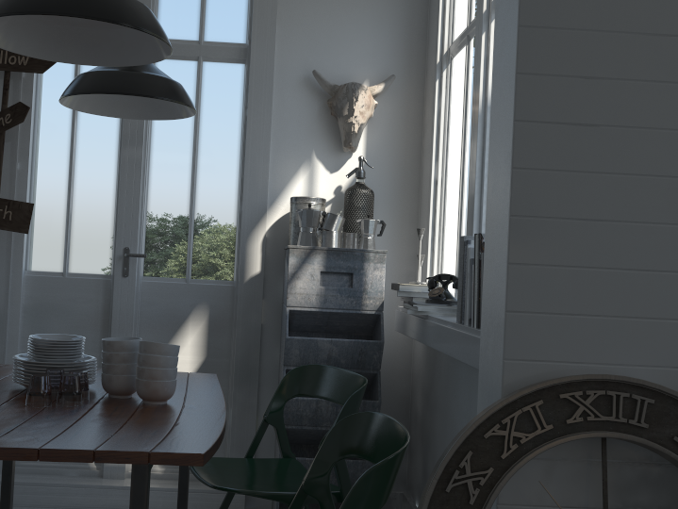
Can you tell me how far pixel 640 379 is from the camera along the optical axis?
2.58 meters

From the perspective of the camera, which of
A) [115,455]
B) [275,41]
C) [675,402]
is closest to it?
[115,455]

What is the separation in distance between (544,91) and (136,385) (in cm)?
165

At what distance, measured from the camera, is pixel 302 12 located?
4929 millimetres

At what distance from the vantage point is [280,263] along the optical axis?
4.90 meters

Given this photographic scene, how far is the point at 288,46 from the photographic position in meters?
4.92

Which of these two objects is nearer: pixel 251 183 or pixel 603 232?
pixel 603 232

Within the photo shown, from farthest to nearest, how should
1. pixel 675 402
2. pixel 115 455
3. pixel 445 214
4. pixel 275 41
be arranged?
pixel 275 41 → pixel 445 214 → pixel 675 402 → pixel 115 455

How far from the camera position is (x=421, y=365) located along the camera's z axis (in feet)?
15.4

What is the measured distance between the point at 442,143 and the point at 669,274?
210 centimetres

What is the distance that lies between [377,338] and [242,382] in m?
0.96

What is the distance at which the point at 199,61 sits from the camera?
16.1 ft

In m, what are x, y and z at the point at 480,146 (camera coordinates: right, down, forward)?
(0.62, -0.47, 3.70)

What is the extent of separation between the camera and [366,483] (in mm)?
1993

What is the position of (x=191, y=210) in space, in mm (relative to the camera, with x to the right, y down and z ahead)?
(-869, -259, 4894)

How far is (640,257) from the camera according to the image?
2.66 m

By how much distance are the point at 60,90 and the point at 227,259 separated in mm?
1409

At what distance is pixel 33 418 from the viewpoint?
8.04 ft

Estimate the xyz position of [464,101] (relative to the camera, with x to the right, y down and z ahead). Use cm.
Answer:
(63, -77, 422)

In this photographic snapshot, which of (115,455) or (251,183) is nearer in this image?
(115,455)

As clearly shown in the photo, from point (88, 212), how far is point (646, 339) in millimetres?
3311

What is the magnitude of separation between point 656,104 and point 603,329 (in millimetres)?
725
